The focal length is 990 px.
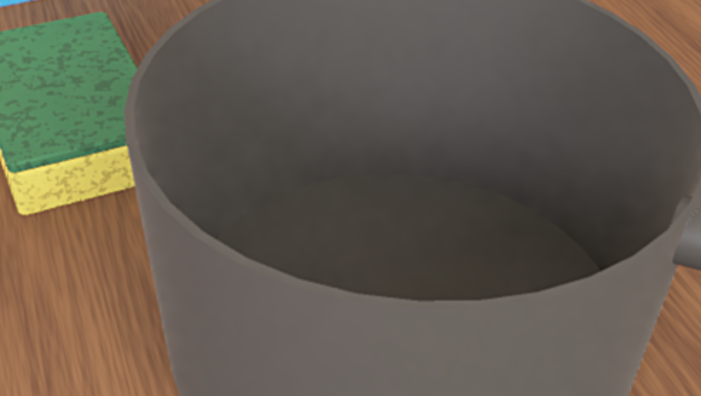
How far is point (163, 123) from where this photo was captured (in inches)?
14.76

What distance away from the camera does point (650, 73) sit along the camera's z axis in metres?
0.375

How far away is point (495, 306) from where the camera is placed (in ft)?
0.878

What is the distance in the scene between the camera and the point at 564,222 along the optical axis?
45.3 cm

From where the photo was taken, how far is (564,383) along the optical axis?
1.001ft

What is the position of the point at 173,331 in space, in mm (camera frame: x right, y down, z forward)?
(-62, 47, 348)

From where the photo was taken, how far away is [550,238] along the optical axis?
0.452 metres

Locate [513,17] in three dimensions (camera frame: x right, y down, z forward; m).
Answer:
(0.069, -0.076, 0.419)

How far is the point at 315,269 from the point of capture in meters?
0.434

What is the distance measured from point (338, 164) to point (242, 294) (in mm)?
197

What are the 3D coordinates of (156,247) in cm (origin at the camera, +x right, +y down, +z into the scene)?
(-6.3, 1.6, 32.3)

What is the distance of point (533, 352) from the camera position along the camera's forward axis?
0.938 feet

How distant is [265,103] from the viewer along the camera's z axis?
43.4 cm
